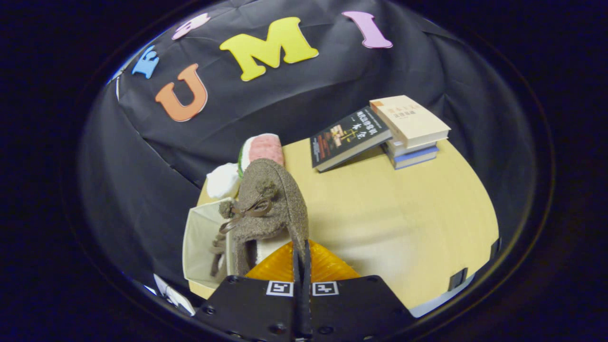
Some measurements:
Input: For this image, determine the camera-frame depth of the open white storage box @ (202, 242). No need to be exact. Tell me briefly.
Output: Estimated at 326 mm.
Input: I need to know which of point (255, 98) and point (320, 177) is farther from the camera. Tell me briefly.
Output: My answer is point (255, 98).
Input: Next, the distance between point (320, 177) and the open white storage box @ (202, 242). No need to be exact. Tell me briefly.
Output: About 456 mm, straight-line.
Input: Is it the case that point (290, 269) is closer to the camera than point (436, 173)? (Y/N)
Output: Y
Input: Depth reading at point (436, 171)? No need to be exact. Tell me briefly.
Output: Maybe 347 mm.
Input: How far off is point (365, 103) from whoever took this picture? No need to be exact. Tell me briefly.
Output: 646 mm or so.
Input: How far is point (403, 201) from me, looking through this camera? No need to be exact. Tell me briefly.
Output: Maybe 341 mm.
